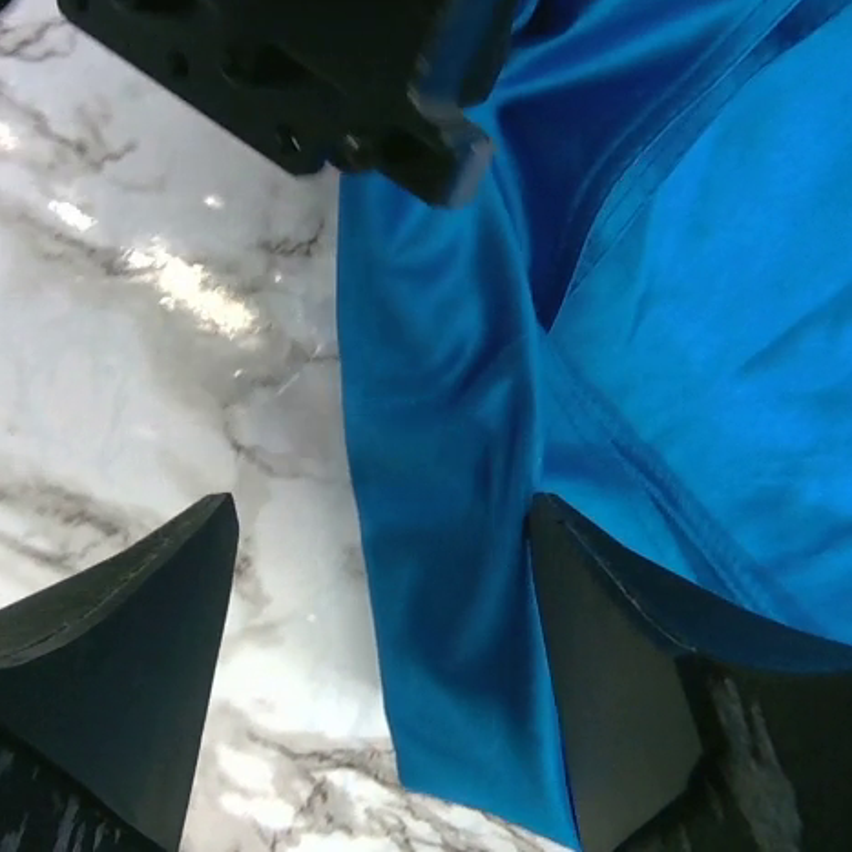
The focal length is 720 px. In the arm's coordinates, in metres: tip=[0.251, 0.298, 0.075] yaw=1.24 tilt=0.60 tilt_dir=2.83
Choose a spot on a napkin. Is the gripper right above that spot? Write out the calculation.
Napkin: pixel (442, 524)
Spot straight below the gripper: (390, 436)
Error right in the image ~ 0.015 m
Error up in the image ~ -0.025 m
Image right, in the arm's axes = (cos(yaw), sin(yaw)) = (cos(1.24), sin(1.24)) = (0.325, 0.946)
Image up, in the arm's axes = (-sin(yaw), cos(yaw)) = (-0.946, 0.325)
Move = error right * image right + error up * image up = 0.015 * (0.325, 0.946) + (-0.025) * (-0.946, 0.325) = (0.029, 0.006) m
New position = tip + move = (0.251, 0.298) + (0.029, 0.006) = (0.280, 0.304) m
Length of the move = sqrt(0.029**2 + 0.006**2) = 0.030 m
Lined up (within 0.02 m)? 0.030 >= 0.02, so no
